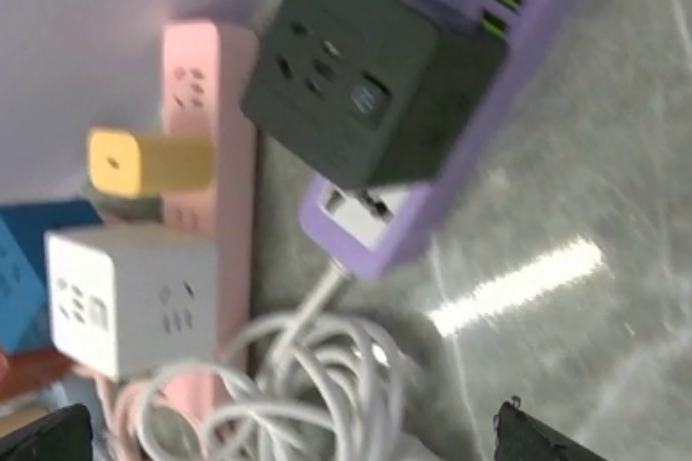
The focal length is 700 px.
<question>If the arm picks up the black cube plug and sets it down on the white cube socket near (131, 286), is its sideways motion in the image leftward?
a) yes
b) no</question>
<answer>a</answer>
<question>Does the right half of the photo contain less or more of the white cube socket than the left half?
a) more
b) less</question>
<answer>b</answer>
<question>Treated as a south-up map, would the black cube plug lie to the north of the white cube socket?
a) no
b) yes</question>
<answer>a</answer>
